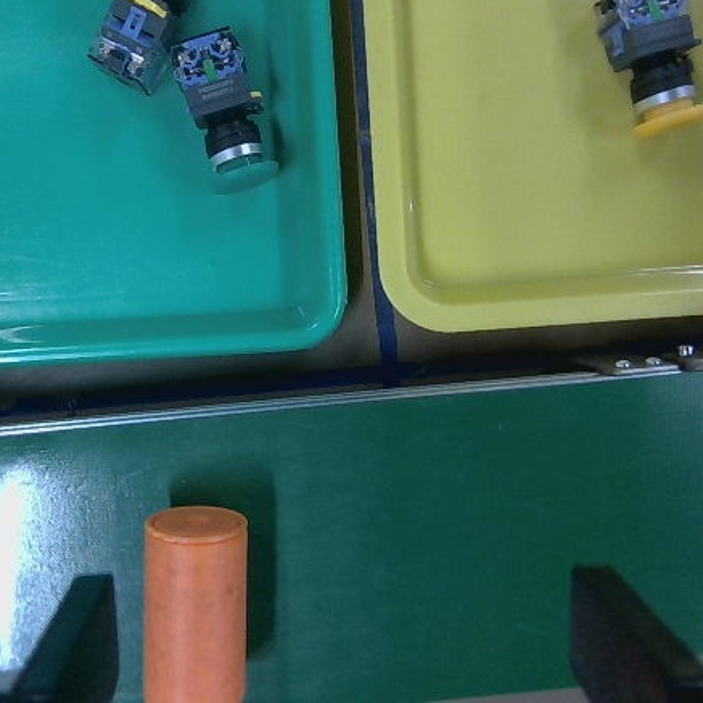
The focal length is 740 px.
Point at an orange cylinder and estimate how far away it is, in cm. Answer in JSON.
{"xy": [195, 546], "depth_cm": 32.1}
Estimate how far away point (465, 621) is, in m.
0.357
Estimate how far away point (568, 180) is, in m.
0.408
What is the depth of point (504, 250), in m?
0.411
